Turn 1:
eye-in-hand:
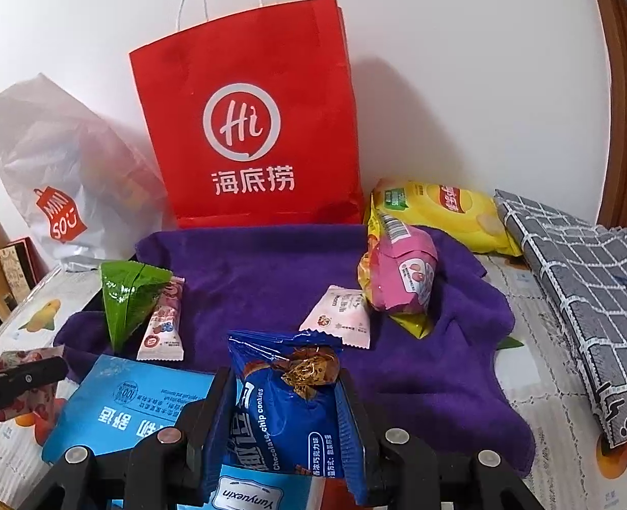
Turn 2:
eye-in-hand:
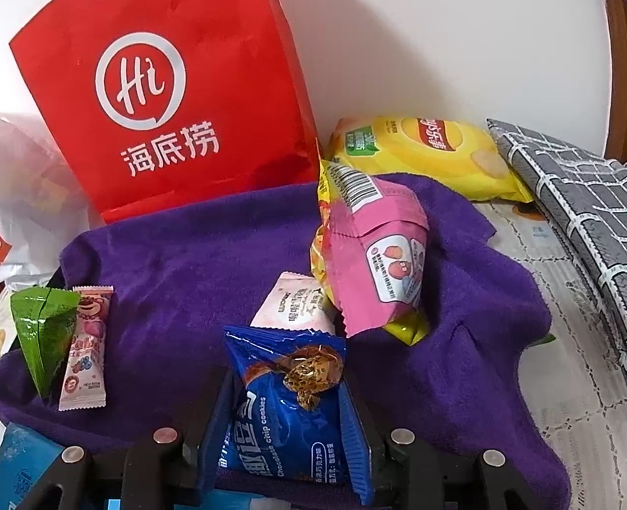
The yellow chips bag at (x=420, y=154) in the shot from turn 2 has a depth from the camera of 246 mm.
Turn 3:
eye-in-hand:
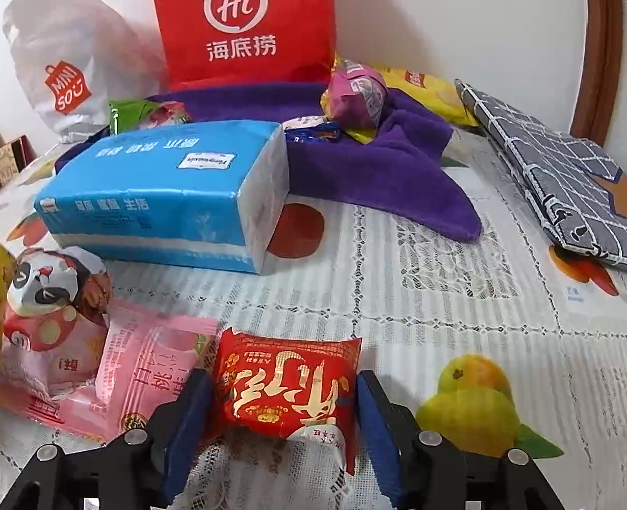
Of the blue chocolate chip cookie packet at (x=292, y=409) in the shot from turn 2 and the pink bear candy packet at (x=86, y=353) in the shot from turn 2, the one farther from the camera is the pink bear candy packet.
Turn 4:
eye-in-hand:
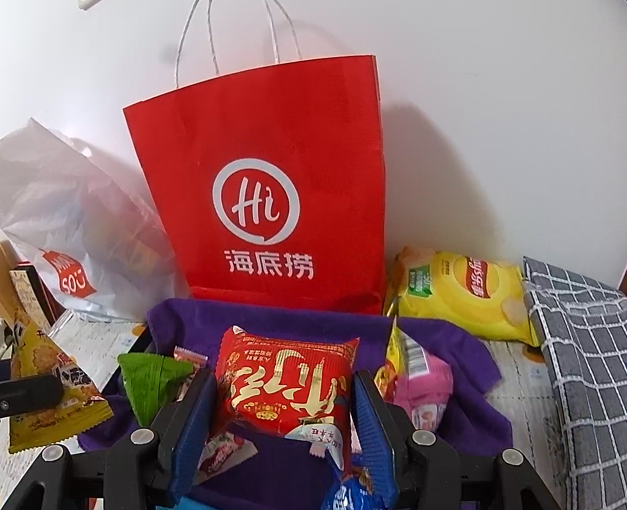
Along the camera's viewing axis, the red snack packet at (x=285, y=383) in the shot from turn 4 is 99 mm out.
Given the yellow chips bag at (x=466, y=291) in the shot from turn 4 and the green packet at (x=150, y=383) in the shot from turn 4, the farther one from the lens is the yellow chips bag.
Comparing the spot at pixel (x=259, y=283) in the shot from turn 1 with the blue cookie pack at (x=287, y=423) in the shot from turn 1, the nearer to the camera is the blue cookie pack at (x=287, y=423) in the shot from turn 1.
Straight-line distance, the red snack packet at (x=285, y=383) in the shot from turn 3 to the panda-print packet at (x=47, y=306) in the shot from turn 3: 97 mm.
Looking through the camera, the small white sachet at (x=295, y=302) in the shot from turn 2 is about 170 mm away.
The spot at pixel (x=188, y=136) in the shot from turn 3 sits 163 mm from the camera.
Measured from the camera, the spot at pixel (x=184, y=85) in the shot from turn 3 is 371 mm away.
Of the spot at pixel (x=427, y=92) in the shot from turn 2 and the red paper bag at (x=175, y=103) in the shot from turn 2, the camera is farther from the spot at pixel (x=427, y=92) in the shot from turn 2.
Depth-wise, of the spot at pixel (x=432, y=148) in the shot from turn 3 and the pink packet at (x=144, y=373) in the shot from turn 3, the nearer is the pink packet at (x=144, y=373) in the shot from turn 3.
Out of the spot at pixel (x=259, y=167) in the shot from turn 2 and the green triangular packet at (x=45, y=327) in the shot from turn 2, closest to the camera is the green triangular packet at (x=45, y=327) in the shot from turn 2.
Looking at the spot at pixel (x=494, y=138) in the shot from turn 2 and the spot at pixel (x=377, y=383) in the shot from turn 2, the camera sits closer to the spot at pixel (x=377, y=383) in the shot from turn 2.
